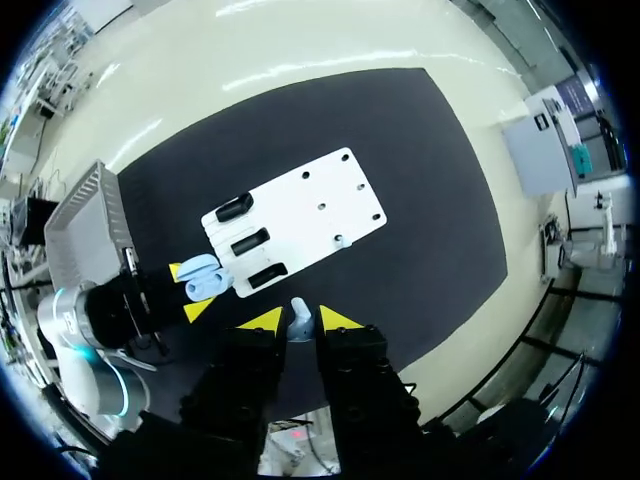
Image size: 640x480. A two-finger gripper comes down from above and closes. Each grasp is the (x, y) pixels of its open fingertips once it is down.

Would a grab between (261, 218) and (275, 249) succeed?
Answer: Yes

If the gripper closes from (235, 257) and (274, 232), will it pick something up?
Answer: No

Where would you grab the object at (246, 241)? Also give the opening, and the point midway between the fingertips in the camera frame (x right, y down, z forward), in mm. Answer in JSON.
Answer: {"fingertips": [[258, 216], [274, 253]], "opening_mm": 65, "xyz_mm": [-67, 2, 340]}

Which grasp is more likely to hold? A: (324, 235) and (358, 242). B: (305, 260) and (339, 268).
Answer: A

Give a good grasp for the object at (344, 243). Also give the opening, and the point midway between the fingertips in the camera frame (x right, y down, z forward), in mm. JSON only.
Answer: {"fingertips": [[331, 245], [349, 235]], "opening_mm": 35, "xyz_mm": [55, 12, 354]}

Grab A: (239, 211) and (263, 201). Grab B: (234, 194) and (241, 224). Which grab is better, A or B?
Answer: B

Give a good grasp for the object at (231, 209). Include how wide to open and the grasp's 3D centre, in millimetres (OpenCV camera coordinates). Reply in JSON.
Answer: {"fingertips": [[232, 197], [242, 222]], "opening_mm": 47, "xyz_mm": [-117, -40, 337]}

